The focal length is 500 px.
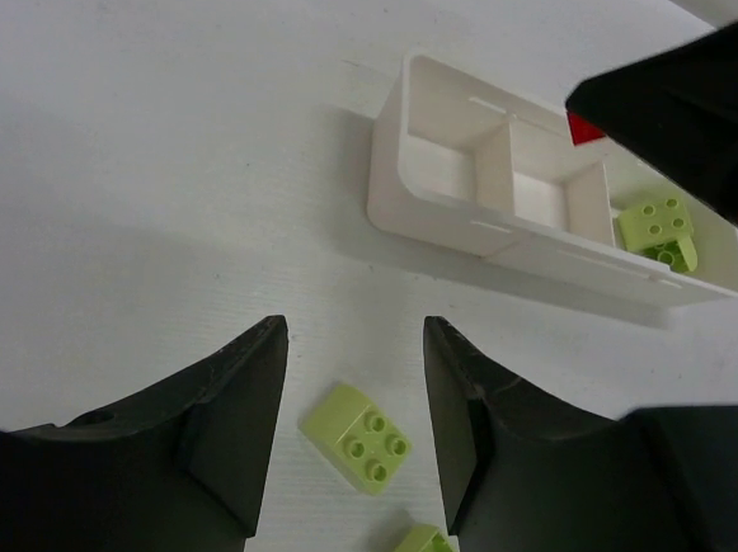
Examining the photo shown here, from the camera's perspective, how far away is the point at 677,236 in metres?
0.37

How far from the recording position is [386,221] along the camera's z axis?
0.942 ft

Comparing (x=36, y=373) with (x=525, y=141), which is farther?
(x=525, y=141)

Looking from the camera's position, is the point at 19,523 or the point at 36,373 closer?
the point at 19,523

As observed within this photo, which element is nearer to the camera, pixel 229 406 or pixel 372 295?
pixel 229 406

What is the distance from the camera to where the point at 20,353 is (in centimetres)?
21.2

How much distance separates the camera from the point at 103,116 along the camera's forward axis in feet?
0.84

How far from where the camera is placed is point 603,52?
1.572 feet

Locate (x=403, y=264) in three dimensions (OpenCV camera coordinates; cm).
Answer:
(2.1, -0.7, 30.6)

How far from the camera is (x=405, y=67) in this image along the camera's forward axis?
0.882 ft

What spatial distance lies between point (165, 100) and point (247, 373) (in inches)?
8.75

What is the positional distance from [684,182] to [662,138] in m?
0.02

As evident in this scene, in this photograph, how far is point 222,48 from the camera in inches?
11.73

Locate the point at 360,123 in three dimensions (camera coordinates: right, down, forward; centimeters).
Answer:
(-0.6, -10.0, 32.4)

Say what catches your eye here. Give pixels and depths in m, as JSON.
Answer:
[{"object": "green brick", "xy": [357, 437], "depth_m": 0.241}]

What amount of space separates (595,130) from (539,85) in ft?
0.82

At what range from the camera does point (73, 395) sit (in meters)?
0.21

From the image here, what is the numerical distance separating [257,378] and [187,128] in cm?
20.5
